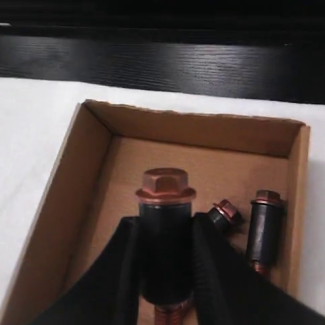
Depth estimate for pixel (64, 139), please. 23.0 centimeters
distance from camera to pixel (148, 313)? 22.1 centimeters
Quick one: depth of the sleeved bolt @ (165, 196)? 10.6 centimeters
Quick one: depth of pixel (253, 98)? 26.3 centimeters
Which is at a greater distance from the camera, pixel (233, 282) or pixel (111, 110)? pixel (111, 110)
How far does the camera sit from pixel (104, 311)? 6.9 centimeters
